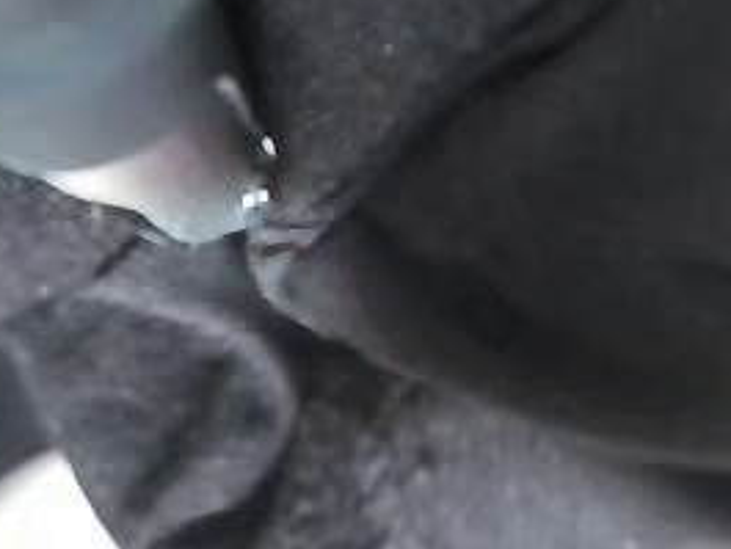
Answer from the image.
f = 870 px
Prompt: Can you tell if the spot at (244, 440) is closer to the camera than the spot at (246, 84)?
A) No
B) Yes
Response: A)

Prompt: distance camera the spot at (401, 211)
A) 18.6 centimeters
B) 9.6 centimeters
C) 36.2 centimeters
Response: B)

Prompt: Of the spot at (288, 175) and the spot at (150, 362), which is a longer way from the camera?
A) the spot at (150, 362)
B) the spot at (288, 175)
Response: A)

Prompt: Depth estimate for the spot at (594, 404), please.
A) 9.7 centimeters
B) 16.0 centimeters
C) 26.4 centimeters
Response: A)

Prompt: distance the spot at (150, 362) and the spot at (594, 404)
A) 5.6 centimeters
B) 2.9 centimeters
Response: A)

